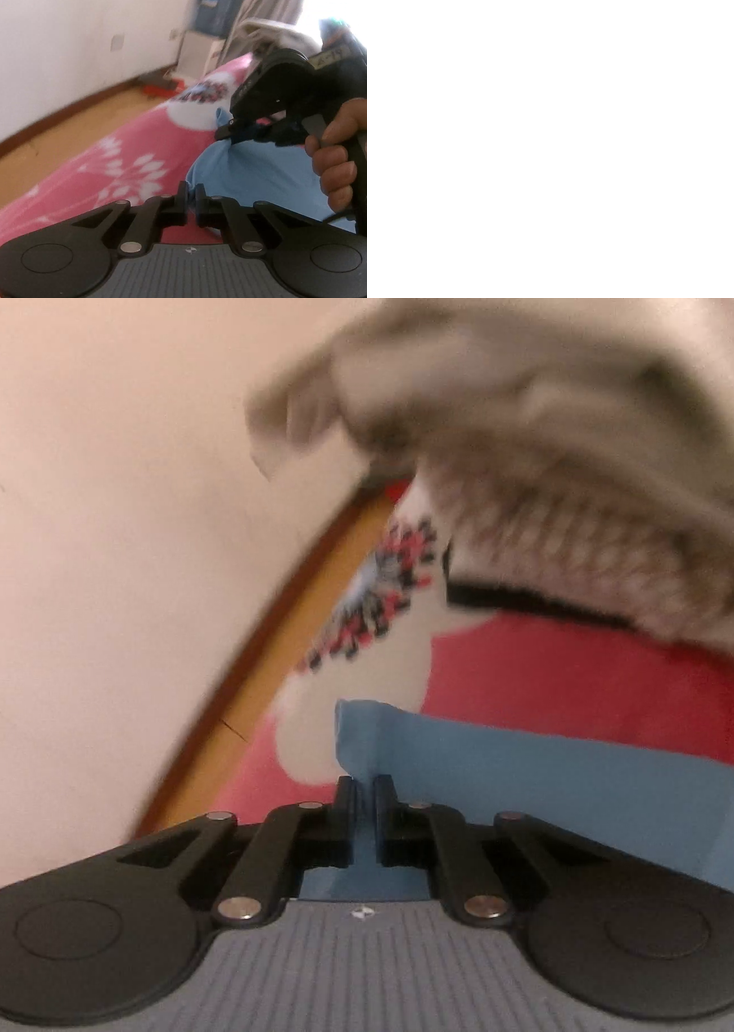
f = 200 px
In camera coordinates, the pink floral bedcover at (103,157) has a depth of 20.6 cm.
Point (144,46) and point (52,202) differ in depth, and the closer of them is point (52,202).
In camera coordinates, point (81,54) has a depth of 78.3 cm.
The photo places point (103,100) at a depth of 107.1 cm.
